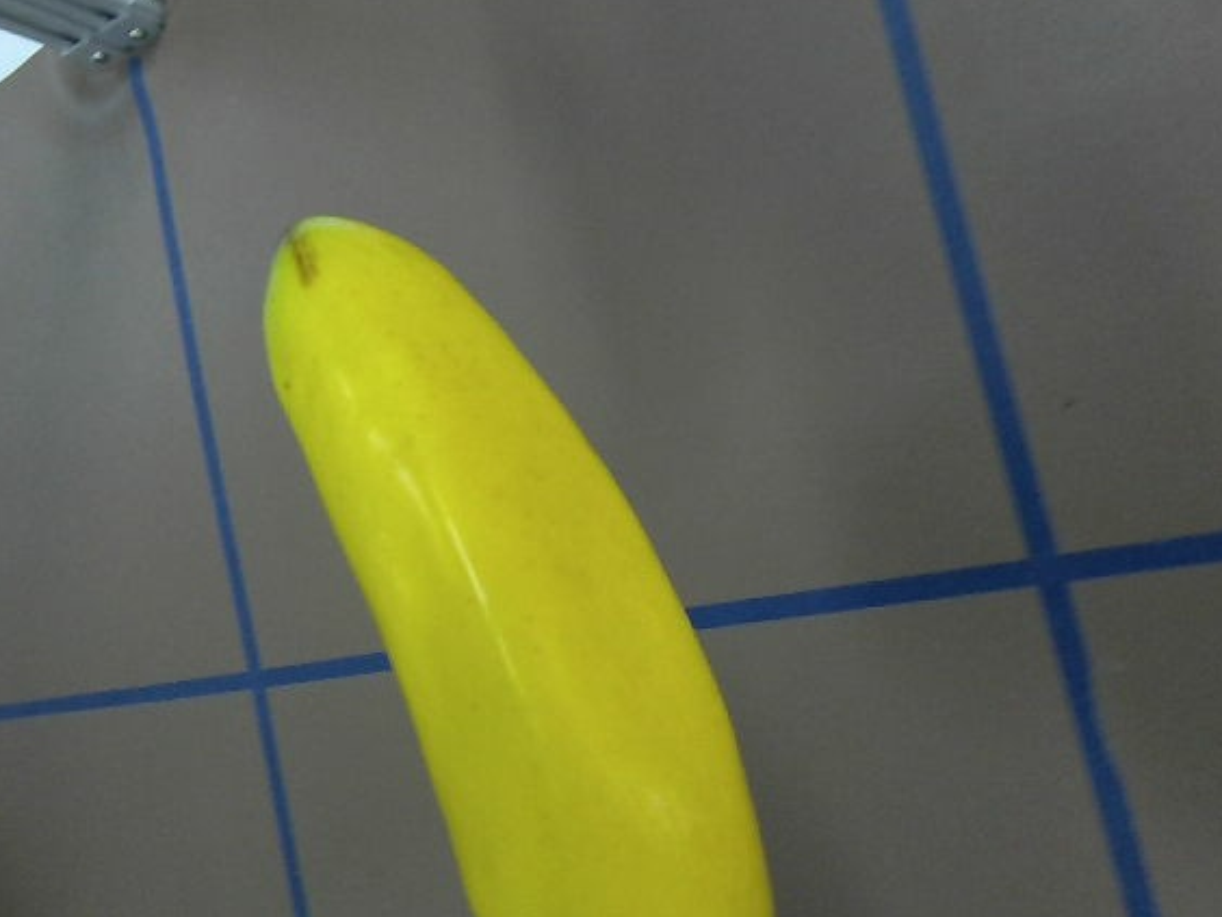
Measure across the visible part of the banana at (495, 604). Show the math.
Actual size ≈ 4.2 cm
Opposite edges: (387, 645), (651, 546)
Apparent size = sqrt((651 - 387)^2 + (645 - 546)^2) = 282 px
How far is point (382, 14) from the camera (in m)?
0.496
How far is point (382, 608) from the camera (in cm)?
15.0
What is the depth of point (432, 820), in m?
0.489
